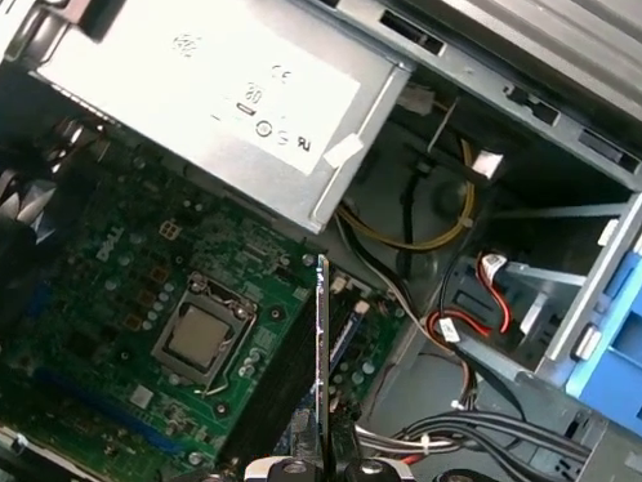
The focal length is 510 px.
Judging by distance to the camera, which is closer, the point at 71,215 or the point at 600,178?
the point at 600,178

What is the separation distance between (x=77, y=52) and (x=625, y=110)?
216mm

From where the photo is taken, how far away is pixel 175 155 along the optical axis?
0.676 ft

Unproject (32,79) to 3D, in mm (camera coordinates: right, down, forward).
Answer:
(-126, -71, 213)

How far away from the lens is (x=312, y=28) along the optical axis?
8.06 inches

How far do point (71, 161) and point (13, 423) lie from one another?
0.152 m

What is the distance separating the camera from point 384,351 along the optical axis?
357 millimetres

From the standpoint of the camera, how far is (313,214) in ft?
0.681

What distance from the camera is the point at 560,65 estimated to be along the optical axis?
19.8 cm

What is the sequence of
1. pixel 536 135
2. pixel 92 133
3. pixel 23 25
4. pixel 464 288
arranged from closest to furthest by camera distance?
1. pixel 23 25
2. pixel 536 135
3. pixel 92 133
4. pixel 464 288

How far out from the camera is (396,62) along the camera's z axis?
209 millimetres

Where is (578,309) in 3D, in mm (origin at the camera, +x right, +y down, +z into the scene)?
(103, 28, 210)

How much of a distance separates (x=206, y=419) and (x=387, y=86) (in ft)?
0.832

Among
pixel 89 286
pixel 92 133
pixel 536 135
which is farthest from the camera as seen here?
pixel 89 286

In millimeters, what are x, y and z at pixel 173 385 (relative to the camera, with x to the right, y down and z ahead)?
(-101, 99, 344)

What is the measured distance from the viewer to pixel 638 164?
0.688ft

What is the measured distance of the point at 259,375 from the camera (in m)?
0.349

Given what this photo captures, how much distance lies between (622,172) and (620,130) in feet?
0.054

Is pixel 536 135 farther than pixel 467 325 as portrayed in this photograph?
No

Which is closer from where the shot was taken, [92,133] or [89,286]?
[92,133]

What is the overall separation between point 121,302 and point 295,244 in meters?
0.124

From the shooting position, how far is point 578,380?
0.210 m

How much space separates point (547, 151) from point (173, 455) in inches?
11.66
